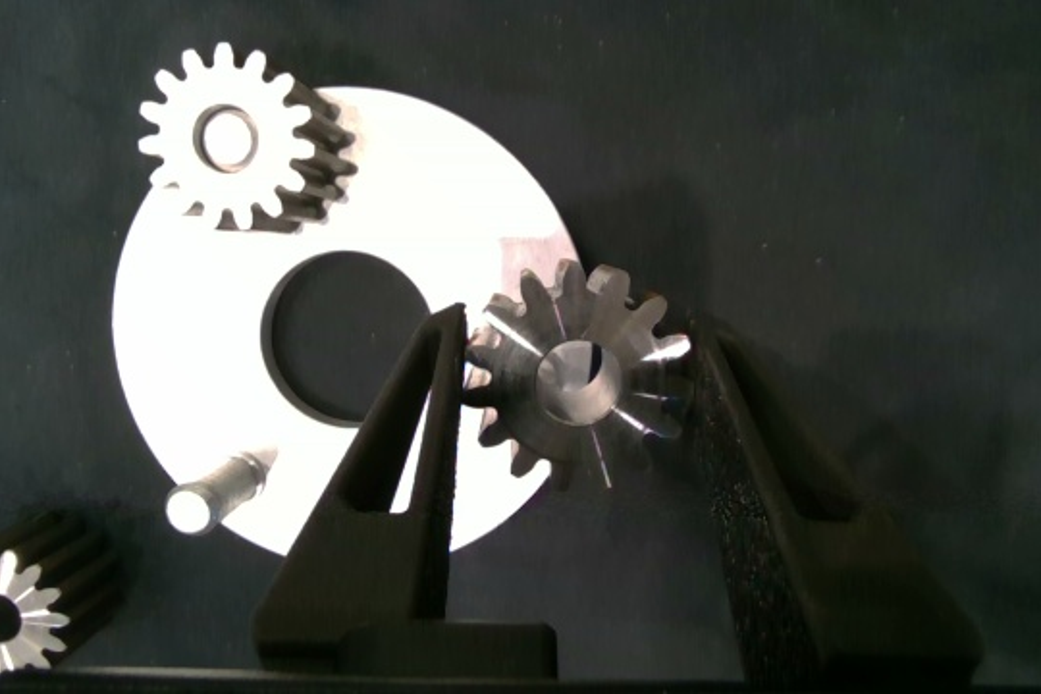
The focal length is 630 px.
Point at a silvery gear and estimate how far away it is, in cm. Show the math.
Position in the image: (575, 378)
Edge pixels: (579, 265), (579, 471)
Apparent size = 471 - 265 = 206 px
True size ~ 3.8 cm
Distance = focal length * true size / apparent size = 630 * 3.8 / 206 = 11.6 cm
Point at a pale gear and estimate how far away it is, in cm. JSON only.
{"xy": [226, 141], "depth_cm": 14.3}
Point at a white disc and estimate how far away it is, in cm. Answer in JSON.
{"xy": [193, 290], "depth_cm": 17.3}
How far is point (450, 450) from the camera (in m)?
0.095
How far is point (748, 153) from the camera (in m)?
0.171
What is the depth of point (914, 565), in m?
0.072
